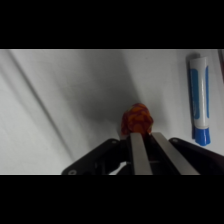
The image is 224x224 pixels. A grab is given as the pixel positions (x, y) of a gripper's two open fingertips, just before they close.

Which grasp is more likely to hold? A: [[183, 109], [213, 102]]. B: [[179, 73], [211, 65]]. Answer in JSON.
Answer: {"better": "A", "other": "off_balance"}

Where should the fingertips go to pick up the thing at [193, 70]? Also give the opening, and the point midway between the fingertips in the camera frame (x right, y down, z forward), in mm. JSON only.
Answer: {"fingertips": [[183, 107], [212, 100]], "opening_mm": 39, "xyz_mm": [117, -13, 165]}

